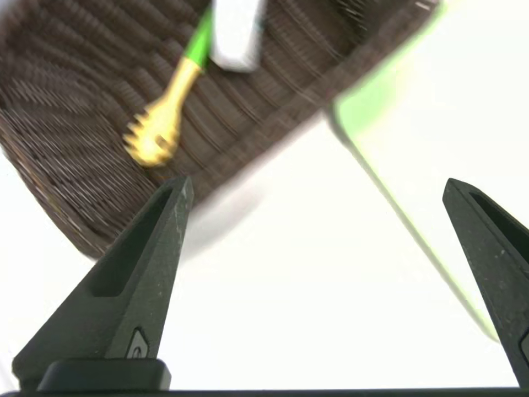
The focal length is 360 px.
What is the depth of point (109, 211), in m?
0.278
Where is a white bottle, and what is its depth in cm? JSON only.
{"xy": [237, 28], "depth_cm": 27.3}
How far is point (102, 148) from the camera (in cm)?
32.0
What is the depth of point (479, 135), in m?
0.290
